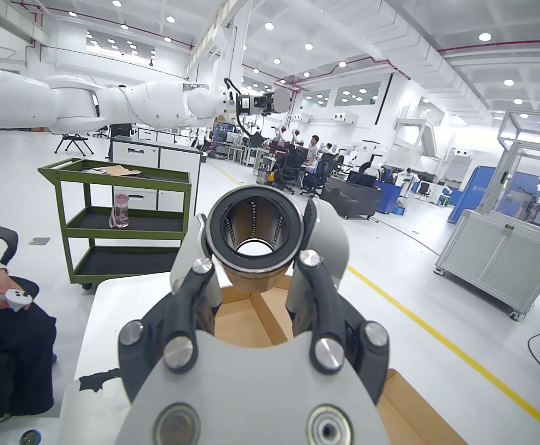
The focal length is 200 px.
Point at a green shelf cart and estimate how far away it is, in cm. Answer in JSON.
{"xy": [102, 263], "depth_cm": 130.2}
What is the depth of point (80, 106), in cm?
40.0
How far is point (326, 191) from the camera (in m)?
3.590
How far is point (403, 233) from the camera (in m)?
2.982
